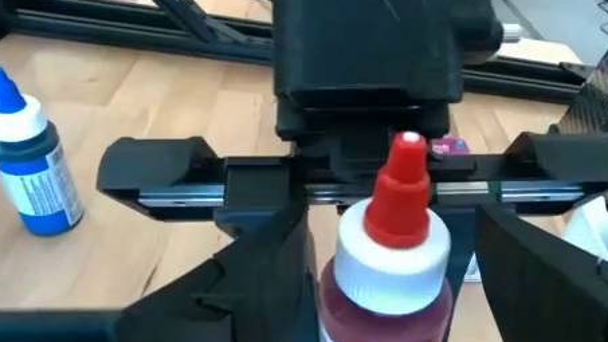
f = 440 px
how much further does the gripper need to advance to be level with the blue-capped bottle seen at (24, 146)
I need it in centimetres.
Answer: 13.5 cm
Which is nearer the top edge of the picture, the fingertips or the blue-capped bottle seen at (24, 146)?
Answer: the blue-capped bottle seen at (24, 146)
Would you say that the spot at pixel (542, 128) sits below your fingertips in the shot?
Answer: no
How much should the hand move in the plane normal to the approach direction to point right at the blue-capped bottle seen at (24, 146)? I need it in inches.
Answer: left: 7.8 in; down: 1.2 in
